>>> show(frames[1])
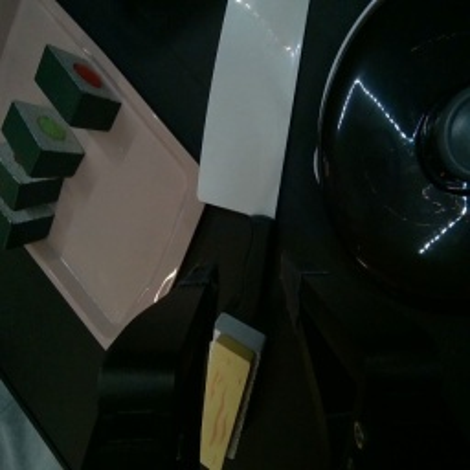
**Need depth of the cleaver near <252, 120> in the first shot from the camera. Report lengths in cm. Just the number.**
18.3

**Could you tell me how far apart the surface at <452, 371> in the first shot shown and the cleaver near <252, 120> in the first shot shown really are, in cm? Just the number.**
16.3

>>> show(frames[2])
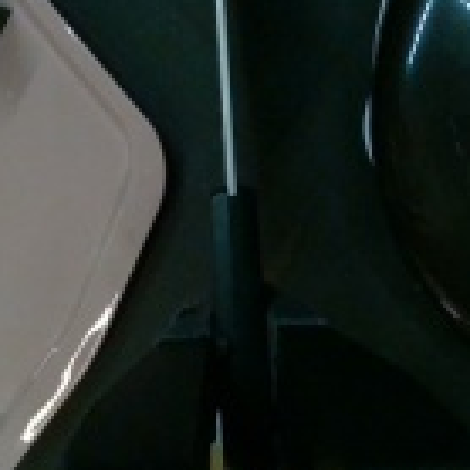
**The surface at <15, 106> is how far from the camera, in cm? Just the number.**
22.0

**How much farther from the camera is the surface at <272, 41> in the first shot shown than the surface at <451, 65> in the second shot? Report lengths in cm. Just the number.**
3.4

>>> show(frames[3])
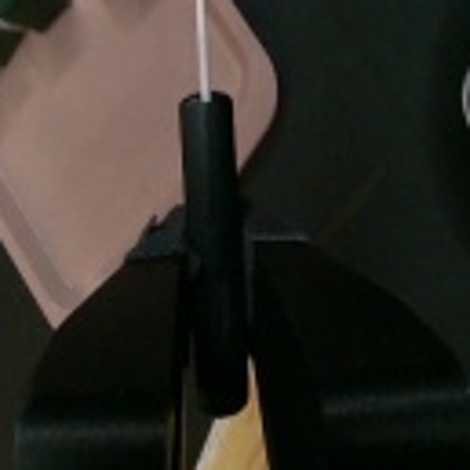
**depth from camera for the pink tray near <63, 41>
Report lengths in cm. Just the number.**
28.2

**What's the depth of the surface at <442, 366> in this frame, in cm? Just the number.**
7.9

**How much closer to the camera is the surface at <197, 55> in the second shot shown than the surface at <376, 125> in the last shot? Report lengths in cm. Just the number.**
5.4

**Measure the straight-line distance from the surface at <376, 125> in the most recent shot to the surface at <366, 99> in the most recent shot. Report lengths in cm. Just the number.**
0.9

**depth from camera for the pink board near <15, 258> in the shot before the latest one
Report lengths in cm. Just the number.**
22.9

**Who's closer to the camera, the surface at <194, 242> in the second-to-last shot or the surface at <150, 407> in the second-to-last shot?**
surface at <150, 407> in the second-to-last shot

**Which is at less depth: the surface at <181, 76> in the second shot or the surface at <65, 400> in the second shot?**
surface at <181, 76> in the second shot

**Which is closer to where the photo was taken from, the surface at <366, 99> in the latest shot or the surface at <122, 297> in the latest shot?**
surface at <122, 297> in the latest shot

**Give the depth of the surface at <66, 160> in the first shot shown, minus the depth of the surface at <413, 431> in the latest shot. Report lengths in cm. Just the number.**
14.6

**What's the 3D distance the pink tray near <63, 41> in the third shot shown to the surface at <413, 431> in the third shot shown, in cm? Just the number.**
25.2

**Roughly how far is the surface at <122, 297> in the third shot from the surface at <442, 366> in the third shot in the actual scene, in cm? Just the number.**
5.0

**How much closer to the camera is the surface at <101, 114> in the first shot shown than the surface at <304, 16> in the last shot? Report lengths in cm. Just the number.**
4.5

